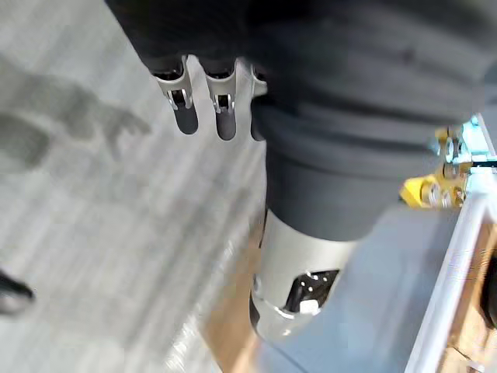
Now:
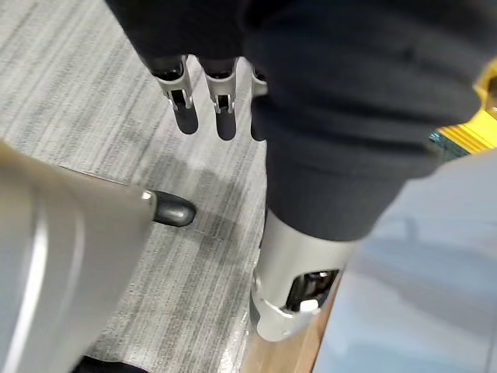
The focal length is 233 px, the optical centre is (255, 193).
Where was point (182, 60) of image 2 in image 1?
on the gripper
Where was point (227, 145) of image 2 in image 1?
[218, 154]
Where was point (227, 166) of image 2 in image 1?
[215, 173]
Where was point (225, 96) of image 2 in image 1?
on the gripper
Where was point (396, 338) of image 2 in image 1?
[339, 324]
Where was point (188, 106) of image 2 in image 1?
on the gripper
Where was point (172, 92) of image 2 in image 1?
on the gripper
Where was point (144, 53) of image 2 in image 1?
on the gripper
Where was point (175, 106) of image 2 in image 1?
on the gripper
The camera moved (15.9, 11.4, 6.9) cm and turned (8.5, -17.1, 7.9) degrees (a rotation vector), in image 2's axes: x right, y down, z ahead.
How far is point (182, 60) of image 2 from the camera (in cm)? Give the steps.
In image 1: it moves with the camera, so can't triangulate
Depth ≈ 11.8 cm
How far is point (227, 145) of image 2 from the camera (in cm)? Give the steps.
In image 1: (218, 154)
Lens distortion: small
Without the rotation = (218, 154) rotated by (-8.5, 17.1, -7.9) degrees = (285, 190)
Parallax in x = 285 − 227 = 58 px
Pixels from centre = 285 − 255 = 30 px
Depth = (focal length × move right − pixels from centre × move ahead) / parallax = (233 × 15.9 − 30 × 6.9) / 58 = (3704.7 − 207) / 58 = 3497.7 / 58 = 60.3 cm
